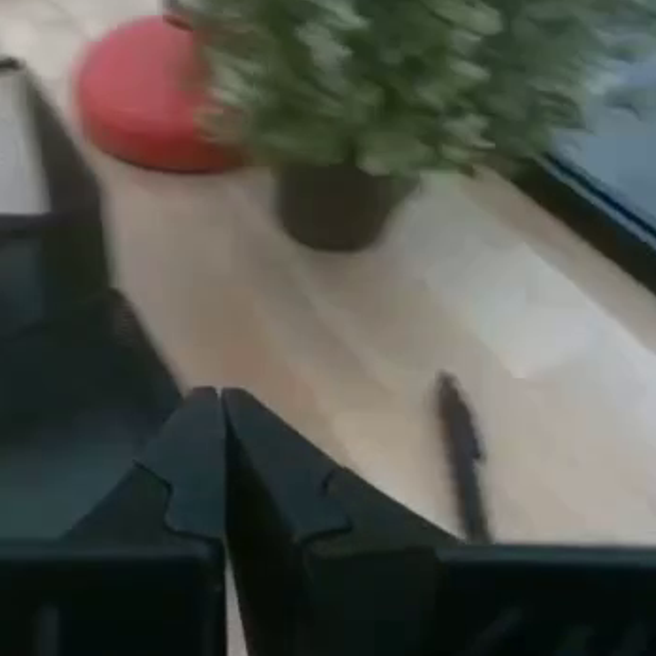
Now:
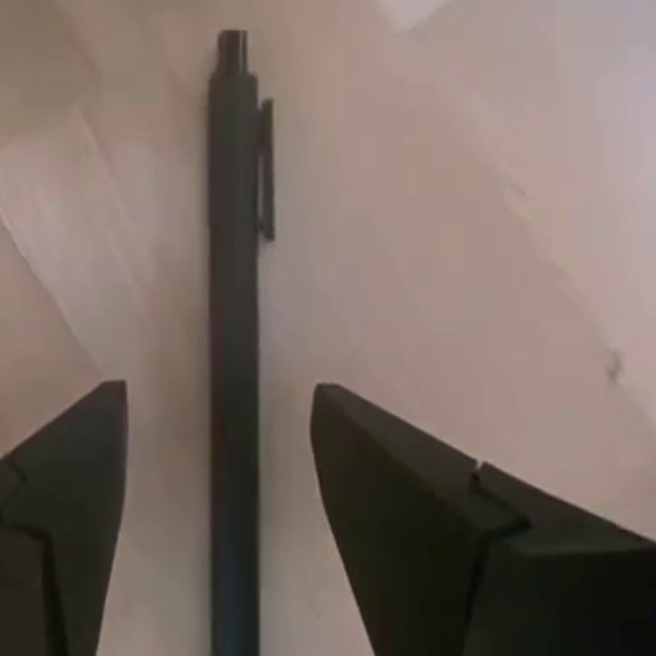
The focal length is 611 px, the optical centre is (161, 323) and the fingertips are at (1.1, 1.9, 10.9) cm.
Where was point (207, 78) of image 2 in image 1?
[434, 391]
